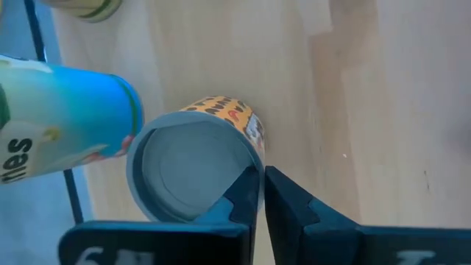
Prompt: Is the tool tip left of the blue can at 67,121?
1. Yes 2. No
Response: 2.

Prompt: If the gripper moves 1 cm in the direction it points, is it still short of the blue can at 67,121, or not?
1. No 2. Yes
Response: 2.

